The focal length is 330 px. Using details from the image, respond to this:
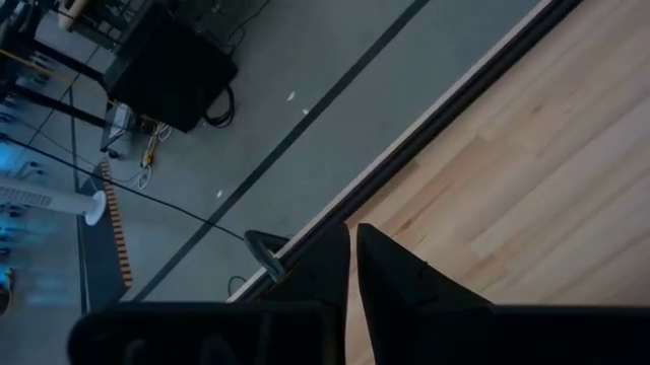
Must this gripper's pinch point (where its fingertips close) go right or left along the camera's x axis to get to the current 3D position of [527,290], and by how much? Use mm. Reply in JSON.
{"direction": "right", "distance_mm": 197}

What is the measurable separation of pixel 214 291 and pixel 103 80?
146.1 centimetres

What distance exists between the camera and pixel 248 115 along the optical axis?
2.154m

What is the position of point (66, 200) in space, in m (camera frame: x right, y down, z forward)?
(-2.165, 0.115, 2.697)

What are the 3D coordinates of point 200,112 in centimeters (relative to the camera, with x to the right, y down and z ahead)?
(-90.7, -53.2, 234.3)

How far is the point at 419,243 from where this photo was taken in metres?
0.410

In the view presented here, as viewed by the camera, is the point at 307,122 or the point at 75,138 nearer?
the point at 307,122

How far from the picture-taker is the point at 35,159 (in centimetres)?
388.3

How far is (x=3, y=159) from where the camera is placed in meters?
3.822

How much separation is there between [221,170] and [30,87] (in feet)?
7.400

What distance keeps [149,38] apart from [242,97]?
62.7 centimetres

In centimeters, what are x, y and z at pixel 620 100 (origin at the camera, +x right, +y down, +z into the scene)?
(31.2, -9.1, 34.7)

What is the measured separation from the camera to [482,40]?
4.795ft

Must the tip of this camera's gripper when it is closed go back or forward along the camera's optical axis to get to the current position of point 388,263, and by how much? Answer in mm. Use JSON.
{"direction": "back", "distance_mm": 33}

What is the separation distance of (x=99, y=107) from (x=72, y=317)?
1844mm

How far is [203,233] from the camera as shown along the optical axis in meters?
2.029

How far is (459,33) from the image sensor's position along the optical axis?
1532 mm

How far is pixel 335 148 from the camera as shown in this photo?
1696mm

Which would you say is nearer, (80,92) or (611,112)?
(611,112)

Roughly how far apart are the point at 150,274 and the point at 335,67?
1.797 metres

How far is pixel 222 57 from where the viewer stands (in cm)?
220.1

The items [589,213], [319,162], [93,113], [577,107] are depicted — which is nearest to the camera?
[589,213]

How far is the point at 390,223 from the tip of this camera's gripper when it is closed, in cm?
33.8

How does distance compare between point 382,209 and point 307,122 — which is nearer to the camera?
point 382,209

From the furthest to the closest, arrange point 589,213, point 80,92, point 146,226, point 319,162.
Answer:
point 80,92, point 146,226, point 319,162, point 589,213

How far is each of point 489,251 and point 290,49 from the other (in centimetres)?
206.7

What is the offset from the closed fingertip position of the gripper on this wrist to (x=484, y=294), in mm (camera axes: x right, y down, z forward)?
(161, 99, 246)
